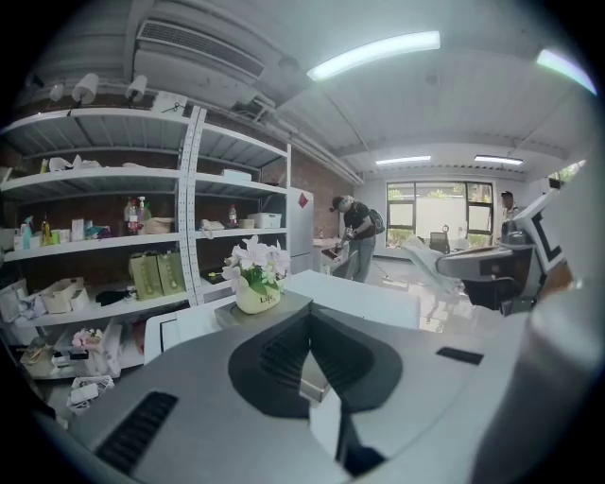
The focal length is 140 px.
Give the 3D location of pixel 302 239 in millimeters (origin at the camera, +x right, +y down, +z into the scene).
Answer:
(-29, -31, 1834)

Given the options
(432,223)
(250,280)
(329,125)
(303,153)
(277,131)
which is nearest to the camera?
(250,280)

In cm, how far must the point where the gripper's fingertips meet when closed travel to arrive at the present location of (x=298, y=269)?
174.8

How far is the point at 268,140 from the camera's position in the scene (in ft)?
6.384

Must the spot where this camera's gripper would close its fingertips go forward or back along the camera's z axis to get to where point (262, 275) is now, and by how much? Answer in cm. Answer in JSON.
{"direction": "forward", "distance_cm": 20.0}

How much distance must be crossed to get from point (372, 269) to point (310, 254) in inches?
81.17

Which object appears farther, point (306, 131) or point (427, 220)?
point (427, 220)

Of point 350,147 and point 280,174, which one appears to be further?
point 350,147

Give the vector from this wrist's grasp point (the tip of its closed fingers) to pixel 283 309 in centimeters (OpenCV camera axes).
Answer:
(-6.6, 13.3, 26.1)

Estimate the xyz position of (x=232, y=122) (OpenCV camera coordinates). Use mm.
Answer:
(-960, -1594, 1450)

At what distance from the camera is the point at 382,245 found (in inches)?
170.24

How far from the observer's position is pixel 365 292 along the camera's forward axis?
0.572m

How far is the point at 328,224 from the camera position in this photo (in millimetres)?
3498

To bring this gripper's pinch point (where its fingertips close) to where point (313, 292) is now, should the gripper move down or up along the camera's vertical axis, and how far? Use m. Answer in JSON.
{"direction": "down", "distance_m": 0.161}

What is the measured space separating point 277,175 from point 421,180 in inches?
167.05

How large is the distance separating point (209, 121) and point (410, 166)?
16.123 feet

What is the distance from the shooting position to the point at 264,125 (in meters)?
1.603

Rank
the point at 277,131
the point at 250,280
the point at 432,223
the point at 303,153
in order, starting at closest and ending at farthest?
1. the point at 250,280
2. the point at 277,131
3. the point at 303,153
4. the point at 432,223

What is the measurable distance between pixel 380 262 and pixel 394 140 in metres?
3.095

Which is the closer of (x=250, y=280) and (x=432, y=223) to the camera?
(x=250, y=280)

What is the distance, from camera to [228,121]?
141.0cm

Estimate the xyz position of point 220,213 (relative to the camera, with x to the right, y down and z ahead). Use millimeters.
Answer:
(-979, -339, 1521)

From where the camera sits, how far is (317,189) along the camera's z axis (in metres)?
3.011

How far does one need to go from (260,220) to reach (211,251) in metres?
0.743

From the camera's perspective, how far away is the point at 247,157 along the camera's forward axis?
4.704ft

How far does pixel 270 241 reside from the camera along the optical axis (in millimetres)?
1746

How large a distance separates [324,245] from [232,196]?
1.601m
